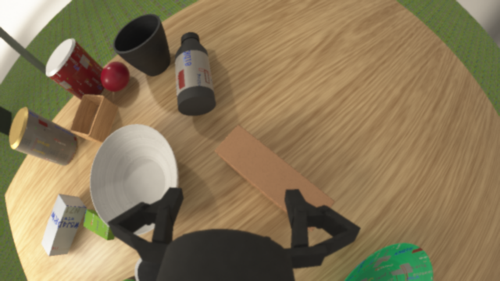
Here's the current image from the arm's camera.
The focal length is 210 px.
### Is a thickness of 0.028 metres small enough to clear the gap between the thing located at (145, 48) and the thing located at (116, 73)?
No.

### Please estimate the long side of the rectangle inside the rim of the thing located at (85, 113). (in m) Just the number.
0.061

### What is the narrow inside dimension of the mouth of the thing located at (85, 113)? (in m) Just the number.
0.054

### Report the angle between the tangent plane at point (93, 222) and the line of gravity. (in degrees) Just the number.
90

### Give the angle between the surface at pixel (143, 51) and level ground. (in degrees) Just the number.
86

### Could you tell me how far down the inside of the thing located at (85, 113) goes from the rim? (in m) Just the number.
0.038

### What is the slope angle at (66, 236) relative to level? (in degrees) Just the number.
90

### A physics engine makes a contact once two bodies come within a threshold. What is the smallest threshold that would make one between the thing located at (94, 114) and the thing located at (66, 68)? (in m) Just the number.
0.012

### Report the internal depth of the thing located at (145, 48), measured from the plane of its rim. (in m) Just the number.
0.079

